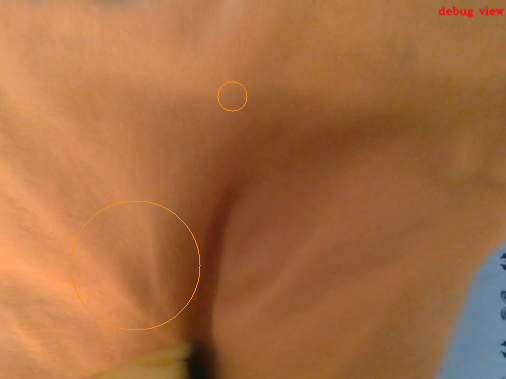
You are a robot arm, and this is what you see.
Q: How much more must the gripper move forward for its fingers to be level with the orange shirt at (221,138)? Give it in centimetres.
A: roughly 5.4 cm
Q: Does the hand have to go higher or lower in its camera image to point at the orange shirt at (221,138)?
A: up
